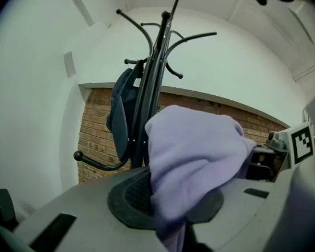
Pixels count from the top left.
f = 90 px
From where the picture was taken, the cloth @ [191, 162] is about 7.5 centimetres away.
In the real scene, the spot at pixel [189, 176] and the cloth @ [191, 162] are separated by 1.3 centimetres, point to point.
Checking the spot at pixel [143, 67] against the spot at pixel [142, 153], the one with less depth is the spot at pixel [142, 153].
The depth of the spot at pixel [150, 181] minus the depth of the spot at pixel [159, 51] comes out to -11.9 centimetres.
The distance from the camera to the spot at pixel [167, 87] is 52.9 centimetres.
